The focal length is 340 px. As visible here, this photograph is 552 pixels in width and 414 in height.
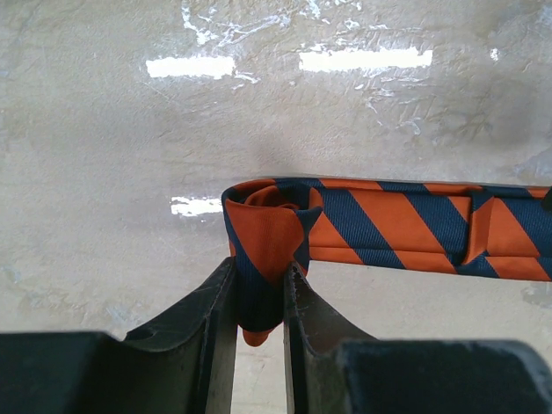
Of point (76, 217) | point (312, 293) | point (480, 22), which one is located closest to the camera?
point (312, 293)

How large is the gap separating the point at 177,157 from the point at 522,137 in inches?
7.71

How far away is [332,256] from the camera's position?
20.7 centimetres

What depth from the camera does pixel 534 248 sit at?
0.639 feet

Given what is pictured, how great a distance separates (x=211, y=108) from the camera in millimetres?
188

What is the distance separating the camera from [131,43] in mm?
179

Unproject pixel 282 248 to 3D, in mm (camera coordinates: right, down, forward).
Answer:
(2, 15, 123)

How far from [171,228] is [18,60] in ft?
0.394

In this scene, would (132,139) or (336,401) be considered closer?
(336,401)

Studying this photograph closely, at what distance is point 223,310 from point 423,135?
152mm

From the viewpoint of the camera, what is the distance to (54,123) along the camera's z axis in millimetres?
192

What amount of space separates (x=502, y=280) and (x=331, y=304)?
0.112m

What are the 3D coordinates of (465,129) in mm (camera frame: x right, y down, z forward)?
(106, -43, 189)

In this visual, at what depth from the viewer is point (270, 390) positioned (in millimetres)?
250

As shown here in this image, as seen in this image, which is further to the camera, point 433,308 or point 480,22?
point 433,308

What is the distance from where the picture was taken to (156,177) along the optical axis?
0.659ft

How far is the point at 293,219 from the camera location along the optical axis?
122 mm

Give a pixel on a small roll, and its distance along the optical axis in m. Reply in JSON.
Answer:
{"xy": [266, 225], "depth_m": 0.120}
